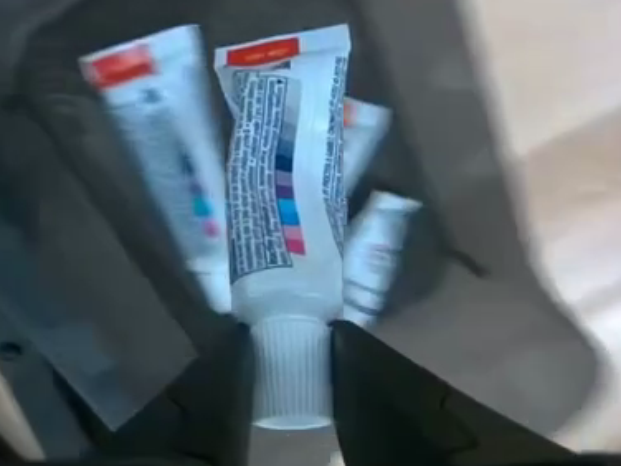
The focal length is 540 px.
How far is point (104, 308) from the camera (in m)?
0.22
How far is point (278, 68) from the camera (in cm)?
12.7
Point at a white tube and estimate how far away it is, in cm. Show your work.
Position in the image: (283, 73)
Opposite edges: (230, 227), (344, 227)
Apparent size = 344 − 230 = 114 px
Actual size ≈ 2.5 cm
Distance = focal length × actual size ÷ apparent size = 540 × 2.5 ÷ 114 = 11.8 cm
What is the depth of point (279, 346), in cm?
9.9
